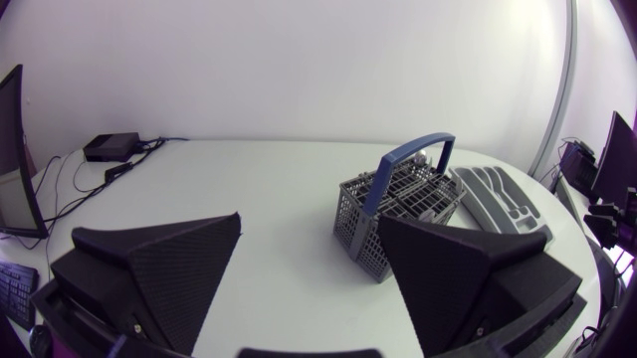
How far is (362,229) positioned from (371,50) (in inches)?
20.67

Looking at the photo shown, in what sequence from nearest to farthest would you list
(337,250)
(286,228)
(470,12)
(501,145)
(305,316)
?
(305,316) → (337,250) → (286,228) → (470,12) → (501,145)

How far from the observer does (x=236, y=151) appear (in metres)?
0.658

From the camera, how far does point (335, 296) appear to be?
0.308 meters

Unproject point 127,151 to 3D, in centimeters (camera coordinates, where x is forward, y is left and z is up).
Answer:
(57.3, 60.3, 3.5)

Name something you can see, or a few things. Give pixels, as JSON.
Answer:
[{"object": "basket", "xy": [399, 211]}]

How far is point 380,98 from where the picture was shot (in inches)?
26.98

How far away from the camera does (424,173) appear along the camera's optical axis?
1.304ft

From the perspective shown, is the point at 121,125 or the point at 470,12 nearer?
the point at 470,12

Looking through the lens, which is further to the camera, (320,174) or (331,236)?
(320,174)

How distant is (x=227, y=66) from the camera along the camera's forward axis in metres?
0.592

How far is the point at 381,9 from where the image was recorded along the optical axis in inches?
20.56

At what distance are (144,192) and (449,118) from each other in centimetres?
102.7

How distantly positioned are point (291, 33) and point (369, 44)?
231 millimetres

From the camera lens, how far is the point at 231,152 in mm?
652

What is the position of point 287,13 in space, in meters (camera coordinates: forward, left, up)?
(0.522, 0.061, 0.410)

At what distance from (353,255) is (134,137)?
765 millimetres

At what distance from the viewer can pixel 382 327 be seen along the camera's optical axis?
258mm
